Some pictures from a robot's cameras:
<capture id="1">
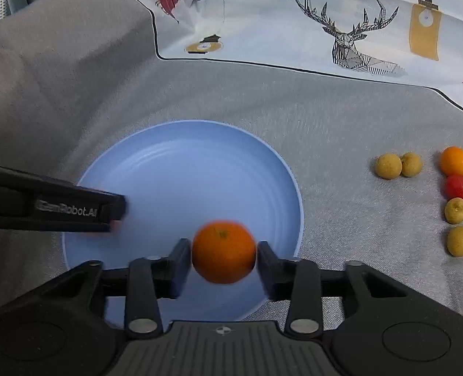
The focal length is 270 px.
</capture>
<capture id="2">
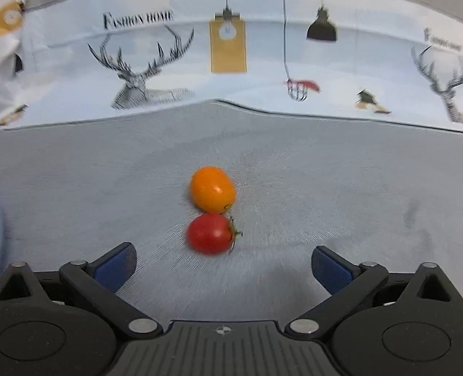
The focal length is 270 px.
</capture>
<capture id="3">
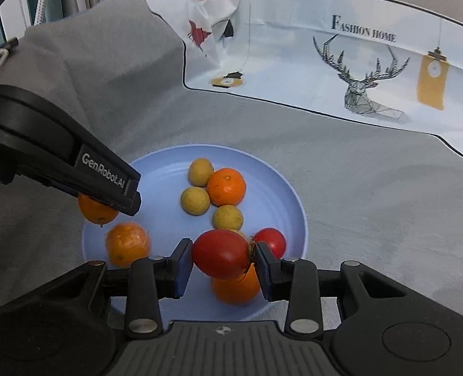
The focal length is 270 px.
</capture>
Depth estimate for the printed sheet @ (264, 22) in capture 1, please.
17.1 in.
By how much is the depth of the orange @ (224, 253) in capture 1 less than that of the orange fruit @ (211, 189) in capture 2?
3.8 in.
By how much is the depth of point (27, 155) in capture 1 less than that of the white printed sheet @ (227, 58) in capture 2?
8.2 in.
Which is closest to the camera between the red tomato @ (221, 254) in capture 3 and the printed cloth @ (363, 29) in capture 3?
The red tomato.
